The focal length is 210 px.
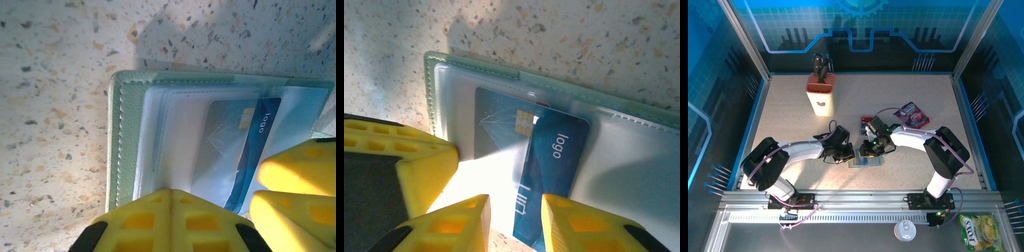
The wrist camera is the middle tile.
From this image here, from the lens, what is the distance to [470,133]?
11.5 cm

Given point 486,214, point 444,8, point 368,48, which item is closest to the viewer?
point 486,214

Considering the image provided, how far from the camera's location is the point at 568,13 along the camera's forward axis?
73 millimetres

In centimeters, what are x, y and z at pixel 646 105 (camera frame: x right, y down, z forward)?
(4.5, -0.8, 6.9)

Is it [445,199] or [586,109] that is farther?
[445,199]

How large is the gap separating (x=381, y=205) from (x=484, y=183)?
0.176 ft

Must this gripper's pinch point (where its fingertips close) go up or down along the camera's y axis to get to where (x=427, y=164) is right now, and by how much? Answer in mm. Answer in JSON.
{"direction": "up", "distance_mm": 17}

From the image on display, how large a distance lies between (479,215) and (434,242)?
0.055 ft

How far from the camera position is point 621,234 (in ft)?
0.189

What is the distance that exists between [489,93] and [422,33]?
0.190 ft

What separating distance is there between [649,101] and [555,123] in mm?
33

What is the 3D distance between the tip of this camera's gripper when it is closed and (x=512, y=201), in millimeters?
21

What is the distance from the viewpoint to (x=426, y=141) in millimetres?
112

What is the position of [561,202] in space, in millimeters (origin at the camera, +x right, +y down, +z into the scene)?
(19, 29, 80)

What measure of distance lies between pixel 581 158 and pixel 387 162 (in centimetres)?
7.8

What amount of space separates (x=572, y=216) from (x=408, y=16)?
0.134m

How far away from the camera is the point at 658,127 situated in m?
0.067

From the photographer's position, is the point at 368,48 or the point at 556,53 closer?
the point at 556,53

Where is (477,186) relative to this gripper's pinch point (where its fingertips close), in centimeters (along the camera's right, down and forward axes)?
(-2.3, 0.2, 3.6)

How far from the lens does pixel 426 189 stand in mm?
98

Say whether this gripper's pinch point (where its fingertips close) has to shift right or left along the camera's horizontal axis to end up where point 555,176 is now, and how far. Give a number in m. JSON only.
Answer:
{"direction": "right", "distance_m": 0.017}

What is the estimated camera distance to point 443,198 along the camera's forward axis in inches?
6.58

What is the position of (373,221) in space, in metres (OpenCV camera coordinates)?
(-0.059, 0.040, 0.086)

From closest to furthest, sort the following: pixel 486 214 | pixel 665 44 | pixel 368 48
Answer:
pixel 665 44, pixel 486 214, pixel 368 48

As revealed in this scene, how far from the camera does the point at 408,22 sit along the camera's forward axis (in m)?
0.120

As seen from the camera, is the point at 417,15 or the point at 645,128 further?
the point at 417,15

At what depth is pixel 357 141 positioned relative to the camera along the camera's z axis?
8.9cm
